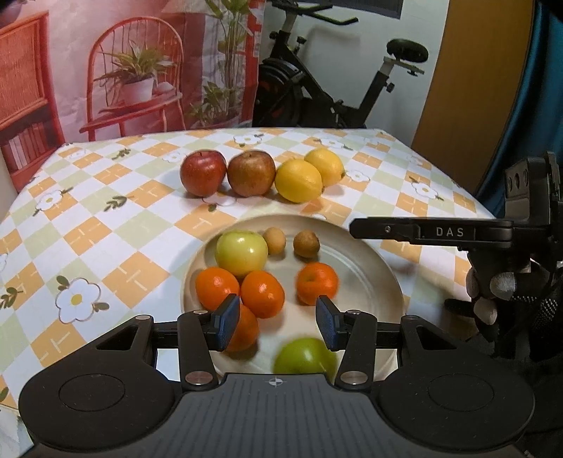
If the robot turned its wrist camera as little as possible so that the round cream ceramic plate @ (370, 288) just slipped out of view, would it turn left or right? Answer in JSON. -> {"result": "left"}
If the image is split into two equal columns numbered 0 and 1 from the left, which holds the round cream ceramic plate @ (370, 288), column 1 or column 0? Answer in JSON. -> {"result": "column 1"}
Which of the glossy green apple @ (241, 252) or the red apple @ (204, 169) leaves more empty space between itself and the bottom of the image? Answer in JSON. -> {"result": "the red apple"}
